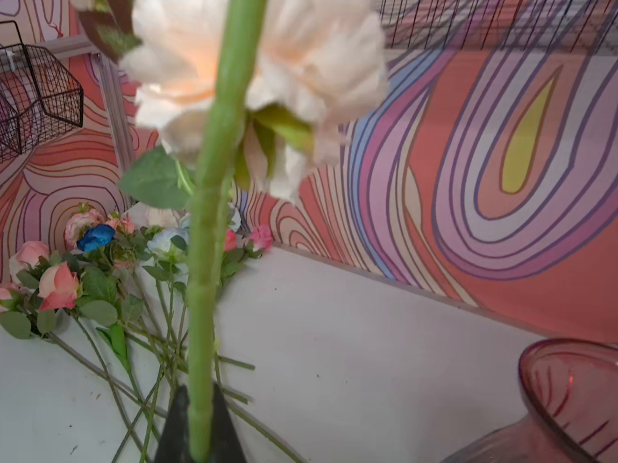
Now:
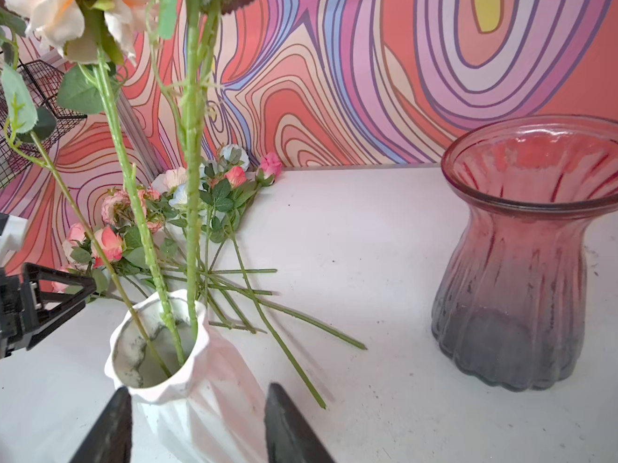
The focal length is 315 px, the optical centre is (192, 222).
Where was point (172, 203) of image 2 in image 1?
[151, 245]
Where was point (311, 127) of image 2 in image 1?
[312, 213]
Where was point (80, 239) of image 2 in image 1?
[32, 263]
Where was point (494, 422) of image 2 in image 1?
out of view
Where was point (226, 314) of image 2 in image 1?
hidden
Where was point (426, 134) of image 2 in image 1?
[421, 259]
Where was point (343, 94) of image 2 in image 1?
[353, 195]
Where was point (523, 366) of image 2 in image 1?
out of view
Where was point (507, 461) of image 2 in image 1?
out of view
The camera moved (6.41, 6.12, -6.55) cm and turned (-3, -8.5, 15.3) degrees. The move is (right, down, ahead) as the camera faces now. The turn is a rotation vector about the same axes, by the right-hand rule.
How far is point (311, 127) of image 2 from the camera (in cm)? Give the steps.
Match in image 1: (312, 213)
Lens distortion: small
With the camera's turn undone = (312, 213) rotated by (3, 8.5, -15.3) degrees = (360, 155)
Parallax in x = 360 - 311 = 49 px
Pixels from centre = 360 - 192 = 168 px
Depth = (focal length * move right - pixels from centre * move ahead) / parallax = (315 * 6.41 - 168 * (-6.55)) / 49 = (2019.15 - (-1100.4)) / 49 = 3119.55 / 49 = 63.7 cm
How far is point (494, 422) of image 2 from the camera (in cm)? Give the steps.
Match in image 1: out of view, so can't triangulate
Depth by eye ~ 28.0 cm
